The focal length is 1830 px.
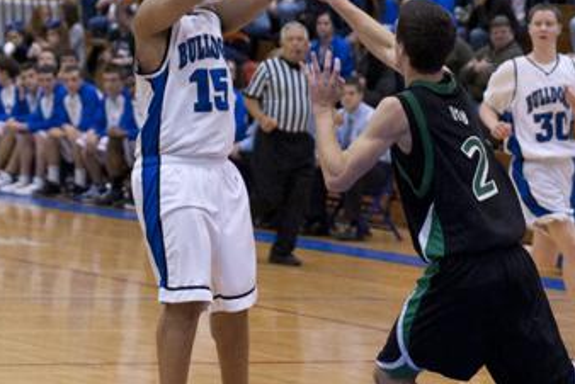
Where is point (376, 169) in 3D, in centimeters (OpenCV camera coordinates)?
(86, -22, 1753)

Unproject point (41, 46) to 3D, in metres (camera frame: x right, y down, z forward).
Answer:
(-3.05, -1.80, 22.76)

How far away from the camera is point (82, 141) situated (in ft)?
66.0

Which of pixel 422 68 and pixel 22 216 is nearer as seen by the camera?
pixel 422 68

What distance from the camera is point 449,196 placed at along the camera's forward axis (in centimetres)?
619

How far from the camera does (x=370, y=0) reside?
2065cm

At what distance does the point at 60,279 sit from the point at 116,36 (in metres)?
10.4

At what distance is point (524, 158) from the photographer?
444 inches

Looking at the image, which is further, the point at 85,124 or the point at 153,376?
the point at 85,124

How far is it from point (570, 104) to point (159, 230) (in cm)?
473

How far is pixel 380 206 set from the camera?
59.9 ft

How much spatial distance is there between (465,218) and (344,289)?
7.51 m

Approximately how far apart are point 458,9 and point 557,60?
870cm

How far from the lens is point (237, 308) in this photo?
276 inches

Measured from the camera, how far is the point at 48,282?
12.9 meters

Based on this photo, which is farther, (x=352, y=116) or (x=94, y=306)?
(x=352, y=116)

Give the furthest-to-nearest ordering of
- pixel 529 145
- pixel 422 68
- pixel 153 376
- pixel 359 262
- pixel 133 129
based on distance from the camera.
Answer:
pixel 133 129 > pixel 359 262 > pixel 529 145 > pixel 153 376 > pixel 422 68

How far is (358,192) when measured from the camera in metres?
17.7

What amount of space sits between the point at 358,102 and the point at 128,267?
410cm

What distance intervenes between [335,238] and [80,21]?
9542mm

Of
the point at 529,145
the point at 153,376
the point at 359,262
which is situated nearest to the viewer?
the point at 153,376

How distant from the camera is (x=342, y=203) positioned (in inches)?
710

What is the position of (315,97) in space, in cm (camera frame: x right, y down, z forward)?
(10, -32, 621)
